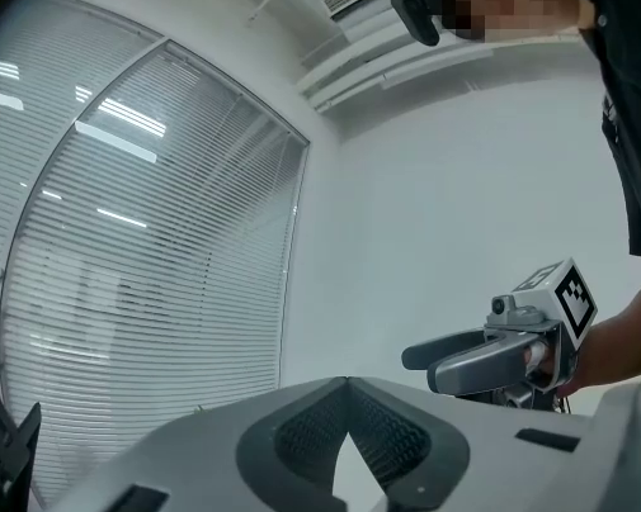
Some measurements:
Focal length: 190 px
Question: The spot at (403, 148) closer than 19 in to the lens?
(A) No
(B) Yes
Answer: A

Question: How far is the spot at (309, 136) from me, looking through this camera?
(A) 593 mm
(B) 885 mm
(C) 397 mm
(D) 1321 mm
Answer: D

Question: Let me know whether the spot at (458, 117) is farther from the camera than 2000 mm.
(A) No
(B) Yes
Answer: A

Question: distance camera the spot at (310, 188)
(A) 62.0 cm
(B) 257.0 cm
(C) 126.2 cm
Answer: C

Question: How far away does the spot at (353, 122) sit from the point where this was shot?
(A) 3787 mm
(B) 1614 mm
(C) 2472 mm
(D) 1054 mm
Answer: B

